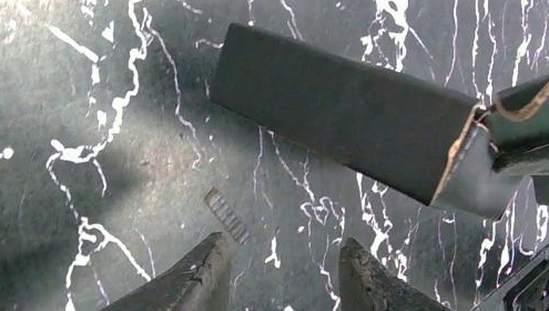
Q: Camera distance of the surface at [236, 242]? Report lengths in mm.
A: 216 millimeters.
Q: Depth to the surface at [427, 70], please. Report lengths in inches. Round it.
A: 12 inches.
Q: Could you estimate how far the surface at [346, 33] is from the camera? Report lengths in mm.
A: 243 millimeters.
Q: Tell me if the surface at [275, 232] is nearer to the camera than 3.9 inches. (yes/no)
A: No.
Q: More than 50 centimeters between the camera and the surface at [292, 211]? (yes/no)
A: No.
